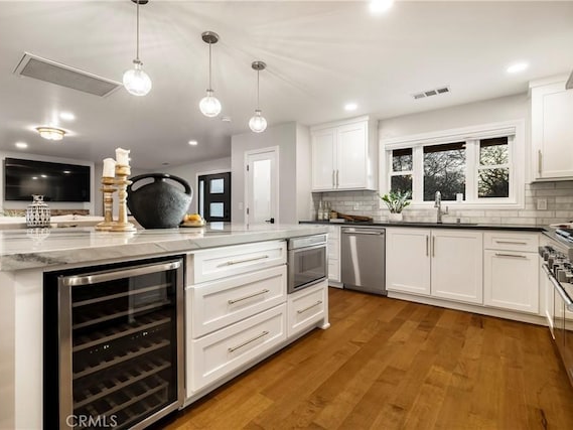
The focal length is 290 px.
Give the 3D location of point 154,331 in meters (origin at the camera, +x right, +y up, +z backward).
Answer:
(-0.60, -0.52, -1.30)

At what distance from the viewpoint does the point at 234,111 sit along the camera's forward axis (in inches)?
151

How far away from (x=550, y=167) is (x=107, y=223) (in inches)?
150

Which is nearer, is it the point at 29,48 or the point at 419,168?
the point at 29,48

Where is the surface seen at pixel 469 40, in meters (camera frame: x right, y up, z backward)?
(1.40, 1.33, -2.31)

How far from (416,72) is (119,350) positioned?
10.3 ft

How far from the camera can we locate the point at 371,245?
370cm

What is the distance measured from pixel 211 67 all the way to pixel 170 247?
207cm

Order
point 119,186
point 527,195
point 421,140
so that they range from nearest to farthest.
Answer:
point 119,186 < point 527,195 < point 421,140

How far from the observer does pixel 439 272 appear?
324cm

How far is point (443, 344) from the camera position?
235 centimetres

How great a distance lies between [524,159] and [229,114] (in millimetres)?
3537

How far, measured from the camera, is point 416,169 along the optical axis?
409 cm

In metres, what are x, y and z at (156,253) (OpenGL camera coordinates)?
(-0.55, -0.16, -1.22)

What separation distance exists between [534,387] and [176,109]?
4219 millimetres

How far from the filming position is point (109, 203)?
1.65 metres

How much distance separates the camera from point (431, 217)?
3.96m

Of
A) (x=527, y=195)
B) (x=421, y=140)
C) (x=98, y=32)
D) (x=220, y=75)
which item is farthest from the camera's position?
(x=421, y=140)

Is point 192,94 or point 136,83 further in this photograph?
point 192,94

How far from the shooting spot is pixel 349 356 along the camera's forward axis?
211 cm

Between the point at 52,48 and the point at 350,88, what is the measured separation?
8.85ft

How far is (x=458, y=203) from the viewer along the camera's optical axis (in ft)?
12.4

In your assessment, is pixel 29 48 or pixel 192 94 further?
pixel 192 94
